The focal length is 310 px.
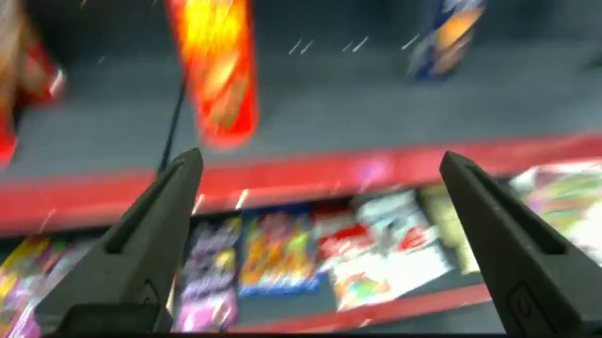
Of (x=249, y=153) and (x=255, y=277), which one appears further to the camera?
(x=255, y=277)

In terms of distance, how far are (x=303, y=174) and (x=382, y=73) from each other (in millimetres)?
254

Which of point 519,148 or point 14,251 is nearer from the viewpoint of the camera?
point 519,148

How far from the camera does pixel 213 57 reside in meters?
0.28

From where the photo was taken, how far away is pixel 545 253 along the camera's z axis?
0.08m

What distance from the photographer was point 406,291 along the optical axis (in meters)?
0.65

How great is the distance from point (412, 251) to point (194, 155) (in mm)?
655

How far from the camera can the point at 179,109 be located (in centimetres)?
38.6

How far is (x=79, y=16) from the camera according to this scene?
0.43 metres

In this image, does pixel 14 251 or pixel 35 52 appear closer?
pixel 35 52

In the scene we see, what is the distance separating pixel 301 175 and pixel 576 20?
695mm

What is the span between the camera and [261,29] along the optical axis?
513 millimetres

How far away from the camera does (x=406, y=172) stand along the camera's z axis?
0.34 meters

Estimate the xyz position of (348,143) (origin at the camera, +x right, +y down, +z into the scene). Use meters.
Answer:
(0.054, -0.035, 0.340)

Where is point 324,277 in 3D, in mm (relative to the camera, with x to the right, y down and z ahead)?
(55, 218, 656)

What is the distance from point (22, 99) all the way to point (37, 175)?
0.18 meters

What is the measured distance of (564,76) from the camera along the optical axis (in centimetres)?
49.7

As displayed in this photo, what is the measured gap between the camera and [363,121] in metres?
0.38

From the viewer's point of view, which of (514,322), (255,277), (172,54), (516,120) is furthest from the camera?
(255,277)

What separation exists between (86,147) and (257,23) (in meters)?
0.32

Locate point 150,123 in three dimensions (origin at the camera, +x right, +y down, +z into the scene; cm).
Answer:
(-17.5, -6.0, 36.1)

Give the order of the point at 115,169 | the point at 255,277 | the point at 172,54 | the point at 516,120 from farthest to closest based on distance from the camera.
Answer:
the point at 255,277
the point at 172,54
the point at 516,120
the point at 115,169

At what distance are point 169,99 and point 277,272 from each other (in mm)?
397
